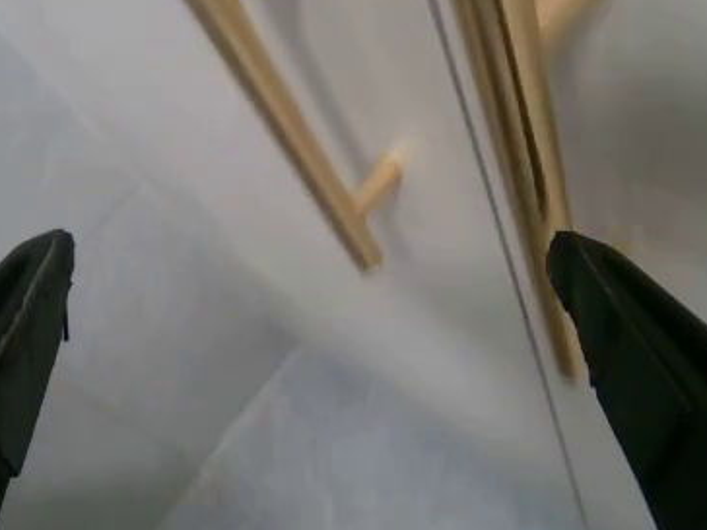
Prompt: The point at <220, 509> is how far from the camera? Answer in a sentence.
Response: The estimated depth of the point at <220, 509> from the camera is 80.9 cm.

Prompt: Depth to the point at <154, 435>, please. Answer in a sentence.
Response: The point at <154, 435> lies at roughly 72.0 cm from the camera.

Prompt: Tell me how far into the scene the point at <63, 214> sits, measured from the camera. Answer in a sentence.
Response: The camera is separated from the point at <63, 214> by 53.9 cm.

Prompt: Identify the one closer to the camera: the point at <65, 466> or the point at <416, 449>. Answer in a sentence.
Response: In this photo, of the point at <65, 466> and the point at <416, 449>, the one closer to the camera is the point at <65, 466>.

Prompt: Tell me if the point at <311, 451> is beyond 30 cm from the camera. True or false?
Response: True.

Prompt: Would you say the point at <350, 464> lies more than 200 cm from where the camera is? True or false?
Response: False.

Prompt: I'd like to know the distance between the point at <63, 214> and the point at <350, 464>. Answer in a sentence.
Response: Between the point at <63, 214> and the point at <350, 464>, the distance is 45.4 cm.

